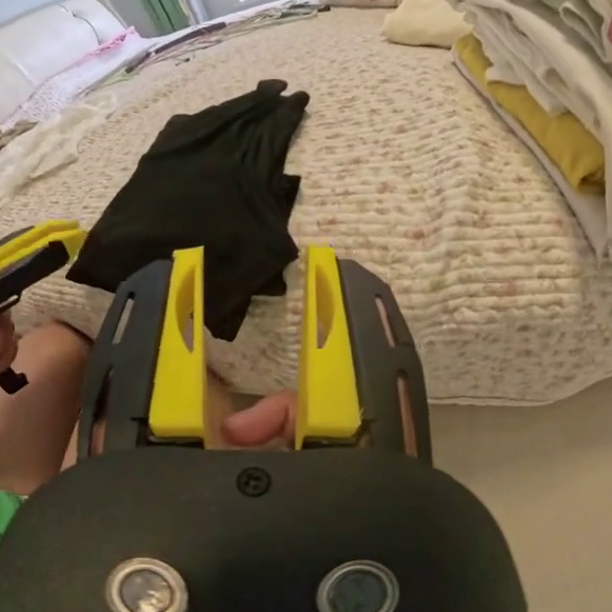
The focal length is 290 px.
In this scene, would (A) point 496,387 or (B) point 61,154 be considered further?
(B) point 61,154

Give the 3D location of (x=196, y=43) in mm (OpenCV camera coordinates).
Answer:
(-491, -1262, 996)

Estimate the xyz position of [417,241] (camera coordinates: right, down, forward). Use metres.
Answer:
(0.094, -0.050, 0.235)

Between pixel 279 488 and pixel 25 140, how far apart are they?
120.7cm

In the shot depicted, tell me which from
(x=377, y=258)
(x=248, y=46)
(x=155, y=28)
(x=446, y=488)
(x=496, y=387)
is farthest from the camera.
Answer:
(x=155, y=28)

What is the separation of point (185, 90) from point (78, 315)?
62.4cm

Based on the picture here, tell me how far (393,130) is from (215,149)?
22.4cm

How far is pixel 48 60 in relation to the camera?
0.942 metres

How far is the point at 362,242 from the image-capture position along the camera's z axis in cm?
24.6

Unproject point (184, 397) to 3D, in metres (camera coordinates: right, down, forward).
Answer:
(-0.028, 0.023, 0.066)

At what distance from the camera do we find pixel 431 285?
22.4 centimetres

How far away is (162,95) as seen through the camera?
2.016 ft

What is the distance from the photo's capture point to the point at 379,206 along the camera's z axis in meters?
0.253

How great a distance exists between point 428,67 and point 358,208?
332mm

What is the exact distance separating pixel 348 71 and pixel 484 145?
31.4 cm

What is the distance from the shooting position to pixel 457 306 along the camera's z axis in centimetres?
23.2

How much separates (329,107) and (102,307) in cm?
41.3

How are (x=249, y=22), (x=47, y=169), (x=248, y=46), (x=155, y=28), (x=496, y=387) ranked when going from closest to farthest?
(x=496, y=387) < (x=47, y=169) < (x=248, y=46) < (x=249, y=22) < (x=155, y=28)

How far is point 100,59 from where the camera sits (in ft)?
4.109

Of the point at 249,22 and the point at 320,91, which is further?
the point at 249,22

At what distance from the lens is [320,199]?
27.1 cm

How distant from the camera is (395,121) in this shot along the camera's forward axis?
0.991ft
